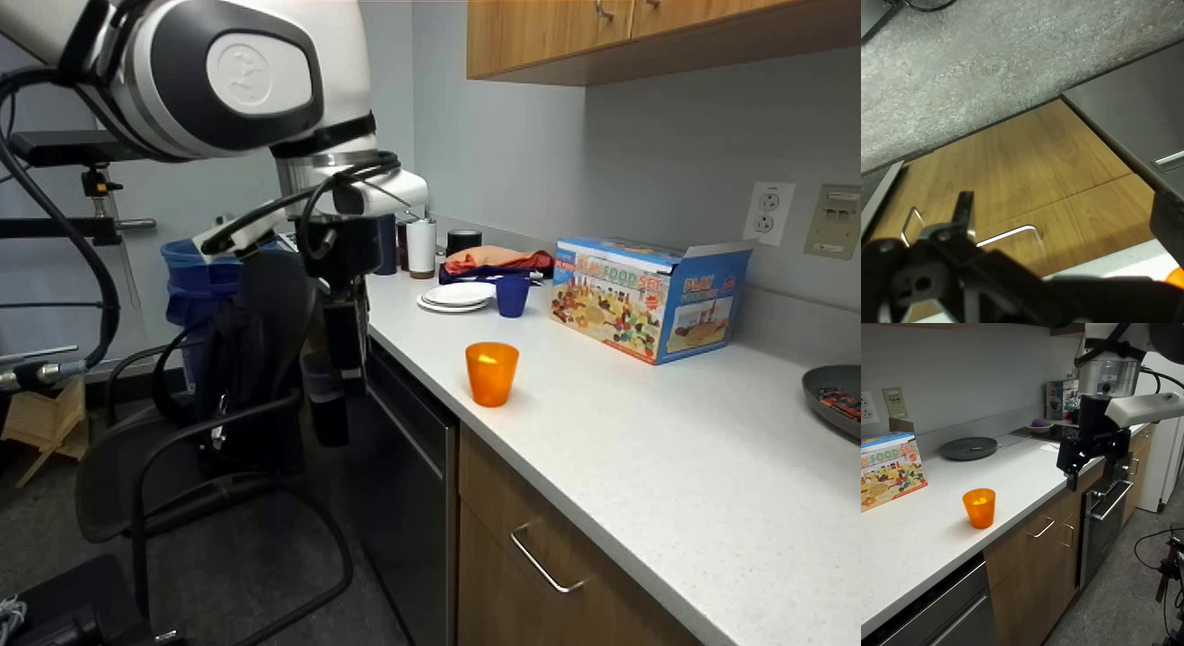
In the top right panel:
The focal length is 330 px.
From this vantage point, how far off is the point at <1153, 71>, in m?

0.946 meters

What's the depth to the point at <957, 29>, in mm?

1062 millimeters

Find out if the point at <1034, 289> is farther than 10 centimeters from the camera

No

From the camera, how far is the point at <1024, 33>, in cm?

110.1 centimeters

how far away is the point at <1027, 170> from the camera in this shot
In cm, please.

70.0 centimeters

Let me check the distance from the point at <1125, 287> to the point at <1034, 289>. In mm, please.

28 millimeters

